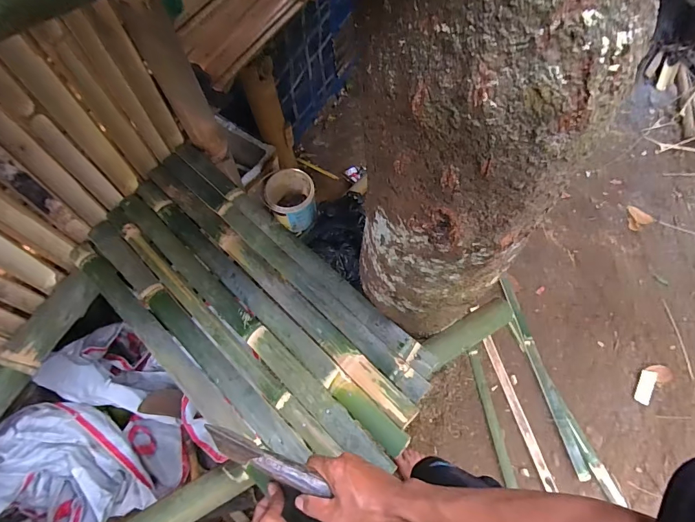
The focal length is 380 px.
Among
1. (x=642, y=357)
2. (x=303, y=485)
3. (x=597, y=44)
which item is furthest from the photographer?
(x=642, y=357)

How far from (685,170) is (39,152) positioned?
7.275 ft

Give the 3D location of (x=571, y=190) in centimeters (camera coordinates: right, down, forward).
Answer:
(96.8, -30.3, 163.0)

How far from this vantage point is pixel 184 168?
84.4 cm

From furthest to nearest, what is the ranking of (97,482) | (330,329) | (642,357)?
(642,357) → (97,482) → (330,329)

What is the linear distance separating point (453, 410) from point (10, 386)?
3.817 ft

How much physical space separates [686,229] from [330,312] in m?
1.658

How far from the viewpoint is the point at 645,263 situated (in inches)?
58.38

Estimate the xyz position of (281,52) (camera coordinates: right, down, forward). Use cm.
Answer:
(-23.6, -74.2, 134.3)

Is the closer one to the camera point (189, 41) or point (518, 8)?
point (518, 8)

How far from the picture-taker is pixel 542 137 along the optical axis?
0.263 metres

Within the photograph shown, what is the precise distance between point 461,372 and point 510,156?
3.829 feet

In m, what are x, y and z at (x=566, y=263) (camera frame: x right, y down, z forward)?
(0.855, 0.011, 1.474)

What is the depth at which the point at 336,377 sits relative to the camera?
61.9 centimetres

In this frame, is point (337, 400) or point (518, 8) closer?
point (518, 8)

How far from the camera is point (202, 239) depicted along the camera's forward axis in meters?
0.755

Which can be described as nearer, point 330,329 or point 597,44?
point 597,44

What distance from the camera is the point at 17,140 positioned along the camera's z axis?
58.6cm

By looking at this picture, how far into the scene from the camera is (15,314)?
0.707 metres

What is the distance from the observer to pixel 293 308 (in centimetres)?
68.2

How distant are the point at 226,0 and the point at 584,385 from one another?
5.574 feet

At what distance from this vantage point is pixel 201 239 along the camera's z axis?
75.5cm

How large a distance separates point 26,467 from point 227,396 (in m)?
0.880
